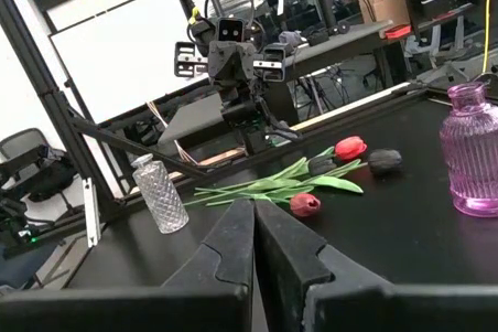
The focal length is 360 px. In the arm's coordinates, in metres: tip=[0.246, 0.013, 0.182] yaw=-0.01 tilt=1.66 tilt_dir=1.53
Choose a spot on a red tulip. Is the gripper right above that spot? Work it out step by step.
Red tulip: at (304, 205)
Going straight down, the gripper lands: below the image
Offset right in the image ≈ 0.034 m
Offset up in the image ≈ 0.330 m
Image right, in the arm's axes = (cos(yaw), sin(yaw)) = (cos(-0.01), sin(-0.01)) = (1.000, -0.010)
Image up, in the arm's axes = (-sin(yaw), cos(yaw)) = (0.010, 1.000)
Move = offset right · image right + offset up · image up = 0.034 · (1.000, -0.010) + 0.330 · (0.010, 1.000) = (0.037, 0.330) m
Target = tip + move = (0.246, 0.013) + (0.037, 0.330) = (0.283, 0.343) m
Distance to move = √(0.037² + 0.330²) = 0.332 m
Lined up (within 0.02 m)? 0.332 ≥ 0.02, so no
